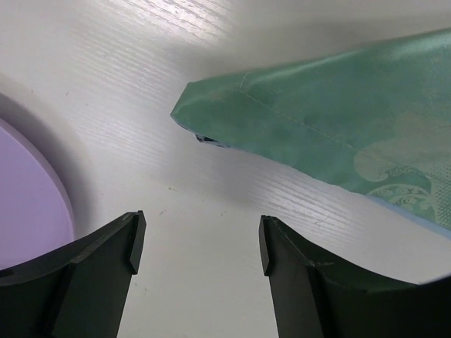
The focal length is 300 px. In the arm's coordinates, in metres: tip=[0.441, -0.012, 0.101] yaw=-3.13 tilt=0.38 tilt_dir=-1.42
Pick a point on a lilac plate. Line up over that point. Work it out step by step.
Lilac plate: pixel (4, 192)
Going straight down, the gripper lands at: (211, 154)
Error right in the picture ≈ -0.174 m
Error up in the picture ≈ -0.040 m
Picture right, in the arm's axes = (cos(yaw), sin(yaw)) = (cos(-3.13), sin(-3.13)) = (-1.000, -0.012)
Picture up, in the arm's axes = (-sin(yaw), cos(yaw)) = (0.012, -1.000)
Move = error right × picture right + error up × picture up = -0.174 × (-1.000, -0.012) + (-0.040) × (0.012, -1.000) = (0.174, 0.042) m
New position = tip + move = (0.441, -0.012) + (0.174, 0.042) = (0.615, 0.030) m
Length of the move = √(0.174² + 0.042²) = 0.179 m
Lined up already (within 0.02 m)? 0.179 ≥ 0.02, so no
